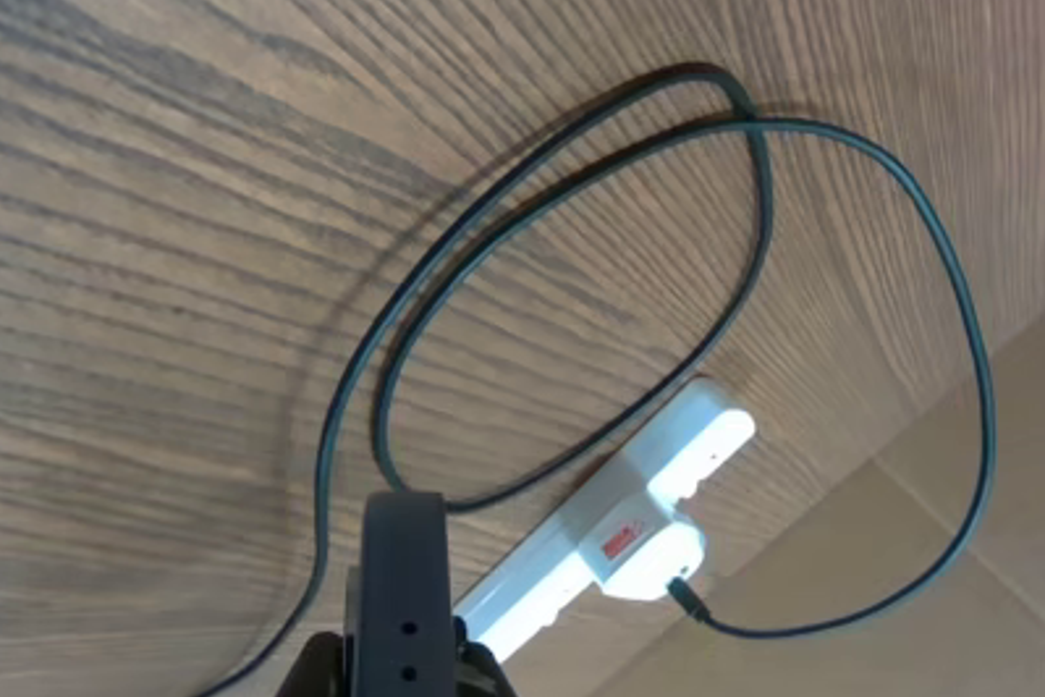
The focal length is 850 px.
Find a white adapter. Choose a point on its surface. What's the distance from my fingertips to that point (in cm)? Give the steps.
Where the fingertips would meet: pixel (405, 680), depth ≈ 9.5 cm
White adapter: pixel (616, 538), depth ≈ 40.8 cm
Ahead = object depth − fingertip depth = 40.8 − 9.5 = 31.3 cm
Right of the fingertips ≈ 9.8 cm
Down from the fingertips ≈ 4.3 cm
Straight-line distance = √(ahead² + right² + down²) = √(31.3² + 9.8² + 4.3²) = 33.1 cm
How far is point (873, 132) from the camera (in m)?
0.343
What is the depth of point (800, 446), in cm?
59.5
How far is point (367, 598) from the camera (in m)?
0.085
